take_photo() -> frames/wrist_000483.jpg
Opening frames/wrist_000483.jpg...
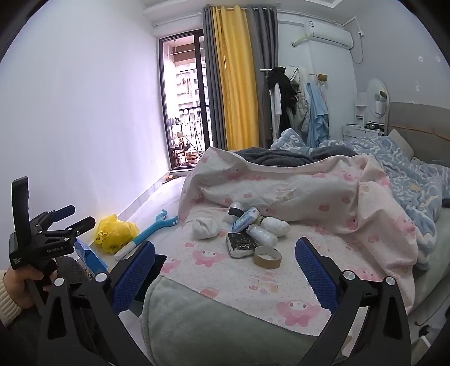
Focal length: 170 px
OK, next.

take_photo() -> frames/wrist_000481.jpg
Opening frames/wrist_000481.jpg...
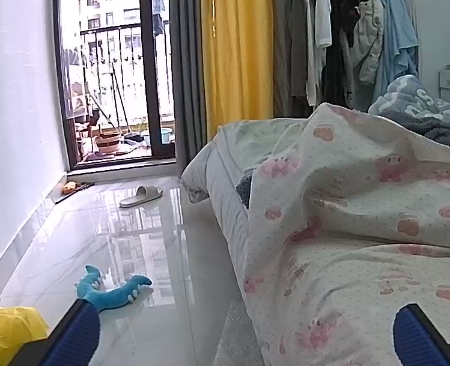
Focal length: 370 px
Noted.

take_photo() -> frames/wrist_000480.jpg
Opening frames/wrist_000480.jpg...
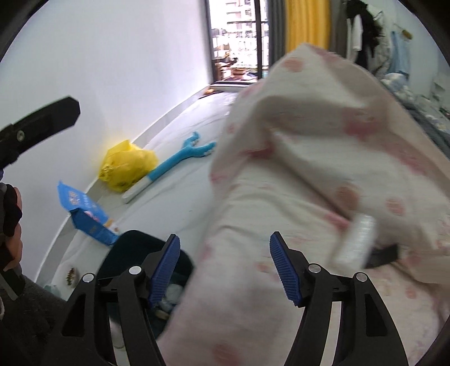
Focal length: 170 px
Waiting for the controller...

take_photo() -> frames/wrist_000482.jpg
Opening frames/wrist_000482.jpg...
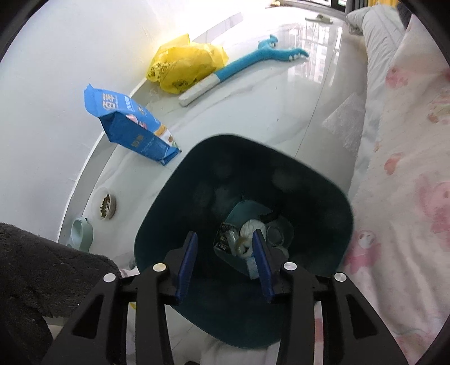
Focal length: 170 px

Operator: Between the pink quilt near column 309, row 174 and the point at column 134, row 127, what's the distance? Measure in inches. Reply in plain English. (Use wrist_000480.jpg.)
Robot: The pink quilt near column 309, row 174 and the point at column 134, row 127 are 45.7 in apart.
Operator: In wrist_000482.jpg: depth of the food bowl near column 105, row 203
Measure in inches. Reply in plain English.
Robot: The food bowl near column 105, row 203 is at a depth of 22.9 in.
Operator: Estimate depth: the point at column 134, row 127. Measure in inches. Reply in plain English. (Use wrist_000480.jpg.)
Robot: Seen from the camera, the point at column 134, row 127 lies at a depth of 39.8 in.
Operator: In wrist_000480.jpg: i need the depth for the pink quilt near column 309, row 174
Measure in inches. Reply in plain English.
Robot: Seen from the camera, the pink quilt near column 309, row 174 lies at a depth of 7.6 in.
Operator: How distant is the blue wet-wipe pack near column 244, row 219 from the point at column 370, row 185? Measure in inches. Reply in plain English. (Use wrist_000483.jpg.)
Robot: The segment joining the point at column 370, row 185 and the blue wet-wipe pack near column 244, row 219 has a length of 12.6 in.
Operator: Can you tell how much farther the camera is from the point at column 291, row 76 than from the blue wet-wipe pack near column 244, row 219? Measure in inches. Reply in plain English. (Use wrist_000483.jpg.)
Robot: Measured from the camera, the point at column 291, row 76 sits behind the blue wet-wipe pack near column 244, row 219 by 48.2 in.
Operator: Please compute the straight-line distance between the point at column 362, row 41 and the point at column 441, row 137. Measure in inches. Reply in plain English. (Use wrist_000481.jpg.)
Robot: Measured point to point, the point at column 362, row 41 and the point at column 441, row 137 are 69.8 in apart.
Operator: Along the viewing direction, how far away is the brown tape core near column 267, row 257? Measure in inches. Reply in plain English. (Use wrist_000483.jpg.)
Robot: The camera sees the brown tape core near column 267, row 257 at a depth of 12.0 in.
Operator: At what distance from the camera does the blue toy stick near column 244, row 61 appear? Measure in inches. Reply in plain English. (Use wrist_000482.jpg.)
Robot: The depth of the blue toy stick near column 244, row 61 is 23.3 in.
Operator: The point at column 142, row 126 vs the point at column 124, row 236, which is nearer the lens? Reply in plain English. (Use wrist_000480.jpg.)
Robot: Of the point at column 142, row 126 and the point at column 124, row 236, the lower depth value goes to the point at column 124, row 236.
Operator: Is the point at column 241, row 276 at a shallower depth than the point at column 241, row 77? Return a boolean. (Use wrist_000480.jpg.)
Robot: true
